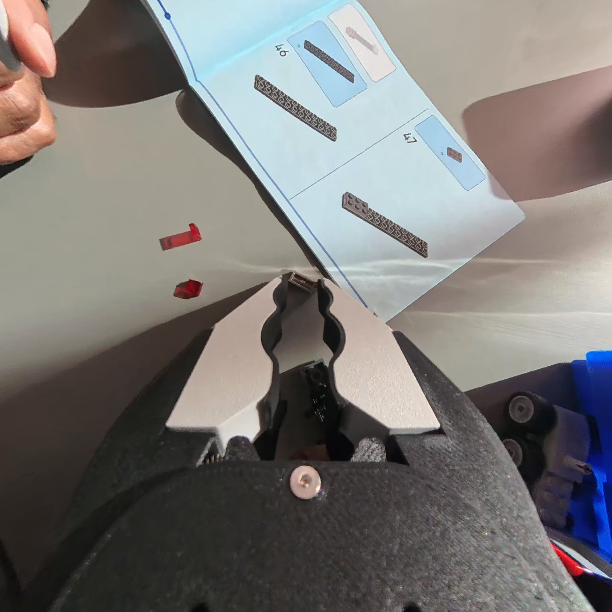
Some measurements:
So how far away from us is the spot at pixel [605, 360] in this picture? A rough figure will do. Around 12 cm.
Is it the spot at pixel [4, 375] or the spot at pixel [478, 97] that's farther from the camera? The spot at pixel [478, 97].
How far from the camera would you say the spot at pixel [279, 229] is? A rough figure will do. Around 16 cm.
